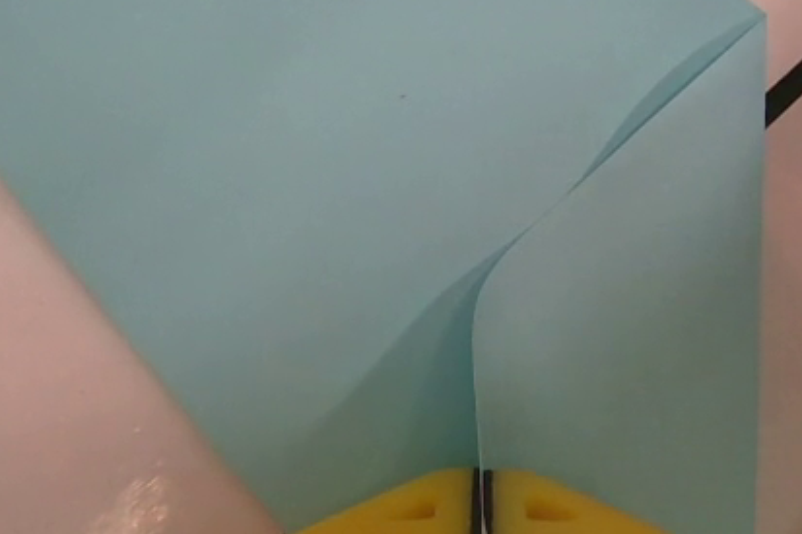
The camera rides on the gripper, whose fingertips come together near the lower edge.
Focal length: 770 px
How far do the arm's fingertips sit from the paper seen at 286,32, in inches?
It's 2.6 in.
